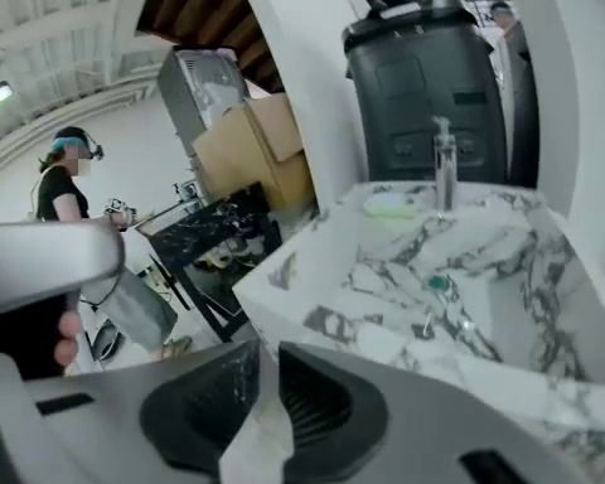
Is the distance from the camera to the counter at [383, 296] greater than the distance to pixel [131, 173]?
no

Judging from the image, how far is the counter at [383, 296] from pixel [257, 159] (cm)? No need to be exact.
Straight line: 66 cm.

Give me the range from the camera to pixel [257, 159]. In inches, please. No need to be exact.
Maybe 28 in.

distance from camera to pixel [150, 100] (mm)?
The depth is 1878 mm.

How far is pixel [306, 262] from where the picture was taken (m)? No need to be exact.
0.32 m or so.

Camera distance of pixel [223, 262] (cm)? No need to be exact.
About 120 cm.

